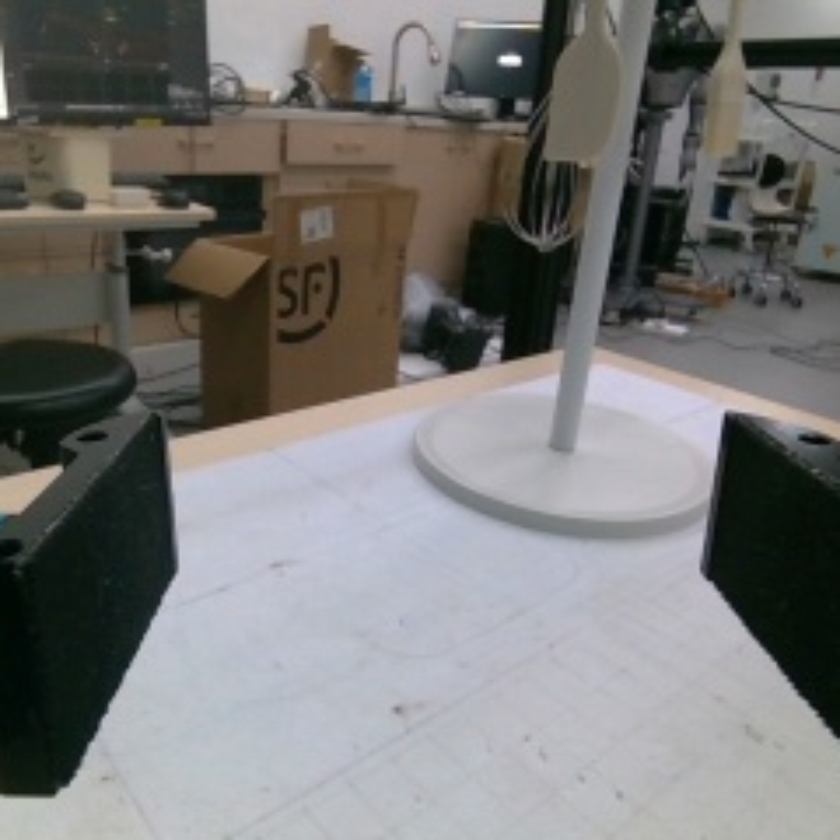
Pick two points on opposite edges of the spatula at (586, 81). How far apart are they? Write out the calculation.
Actual span ≈ 3.5 cm
Edge pixels: (556, 78), (618, 86)
Apparent span = √((618 − 556)² + (86 − 78)²) = 63 px
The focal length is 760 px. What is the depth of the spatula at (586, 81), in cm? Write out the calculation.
Depth = focal length × actual span / apparent span = 760 × 3.5 / 63 = 42.2 cm
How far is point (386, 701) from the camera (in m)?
0.316
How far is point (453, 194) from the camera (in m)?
3.429
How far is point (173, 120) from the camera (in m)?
1.895
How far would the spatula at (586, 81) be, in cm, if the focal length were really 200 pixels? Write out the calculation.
Depth = focal length × actual span / apparent span = 200 × 3.5 / 63 = 11.1 cm
